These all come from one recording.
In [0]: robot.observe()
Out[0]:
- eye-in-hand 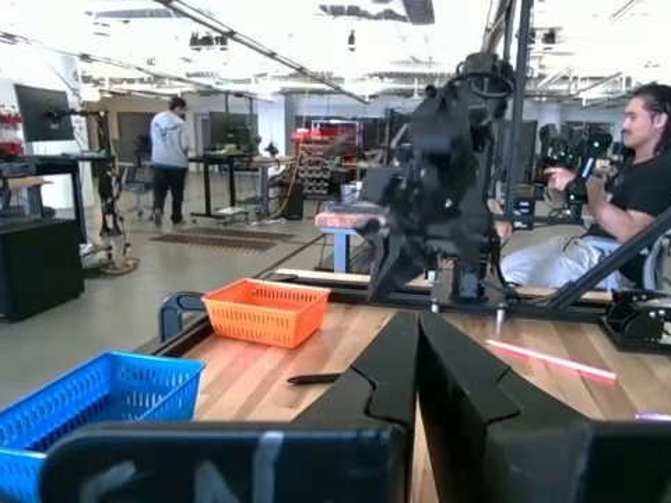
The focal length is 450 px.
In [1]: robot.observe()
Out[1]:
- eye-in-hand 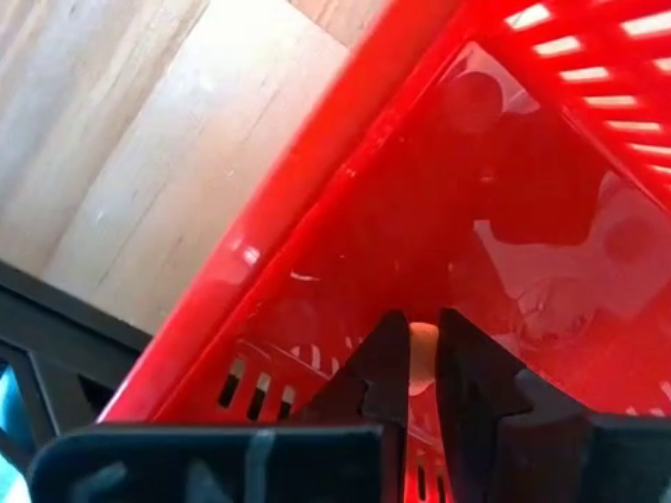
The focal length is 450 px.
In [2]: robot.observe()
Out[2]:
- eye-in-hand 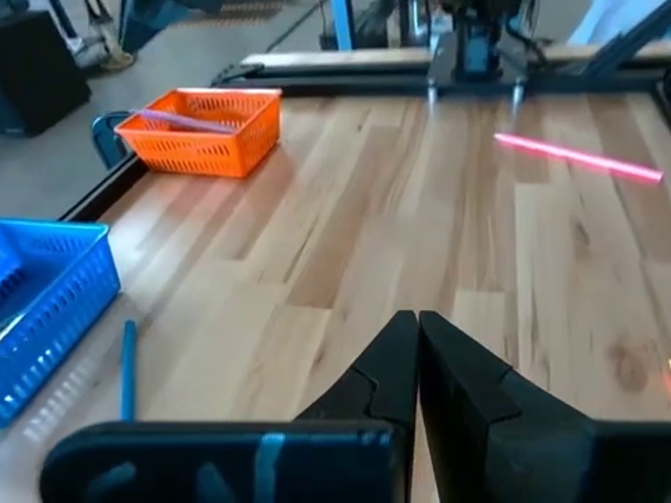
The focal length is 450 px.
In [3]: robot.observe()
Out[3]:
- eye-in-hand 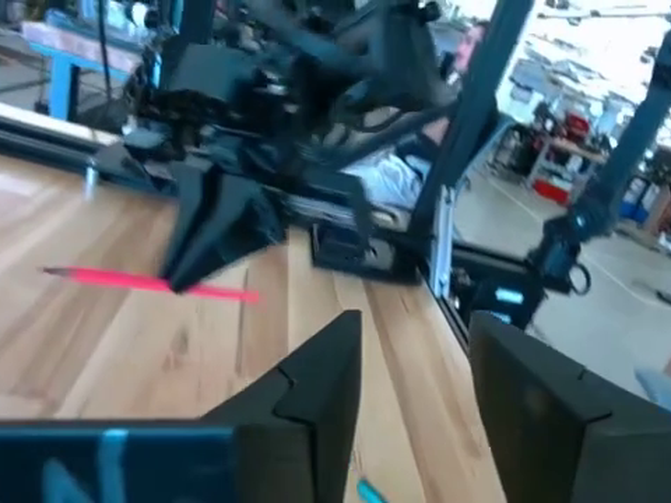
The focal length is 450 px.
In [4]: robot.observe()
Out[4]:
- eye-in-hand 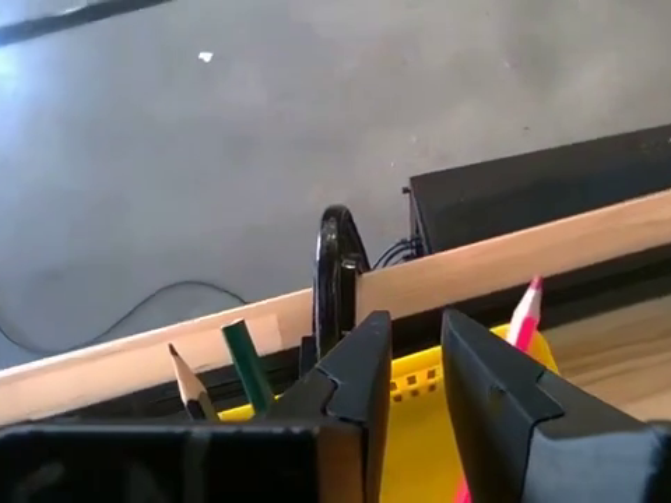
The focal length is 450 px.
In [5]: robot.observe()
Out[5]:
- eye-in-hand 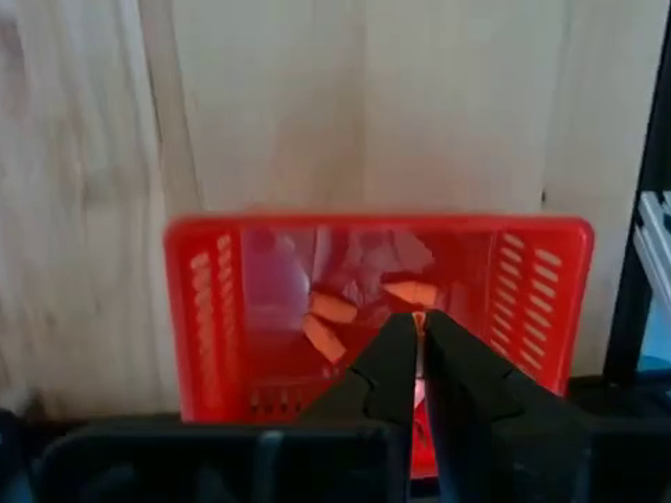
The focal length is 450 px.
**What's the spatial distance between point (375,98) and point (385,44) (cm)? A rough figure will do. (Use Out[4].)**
Taking depth into account, point (375,98) and point (385,44) are 18 cm apart.

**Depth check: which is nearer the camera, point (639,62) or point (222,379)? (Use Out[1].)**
Of point (639,62) and point (222,379), the lower depth value goes to point (639,62).

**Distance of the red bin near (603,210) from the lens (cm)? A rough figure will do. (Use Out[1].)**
Measured from the camera, the red bin near (603,210) is 10 cm away.

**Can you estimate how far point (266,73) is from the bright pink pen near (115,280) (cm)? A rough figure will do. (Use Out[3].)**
The real-world distance between the bright pink pen near (115,280) and point (266,73) is approximately 23 cm.

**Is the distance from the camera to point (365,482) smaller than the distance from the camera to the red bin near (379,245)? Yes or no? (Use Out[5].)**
Yes.

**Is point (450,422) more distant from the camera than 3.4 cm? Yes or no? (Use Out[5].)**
Yes.

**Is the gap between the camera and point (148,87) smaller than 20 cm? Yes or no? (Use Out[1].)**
Yes.

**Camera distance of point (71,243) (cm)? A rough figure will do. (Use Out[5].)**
The distance from the camera to point (71,243) is 22 cm.

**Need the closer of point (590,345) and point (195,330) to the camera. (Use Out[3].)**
Point (590,345) and point (195,330) differ in depth, and the closer of them is point (195,330).

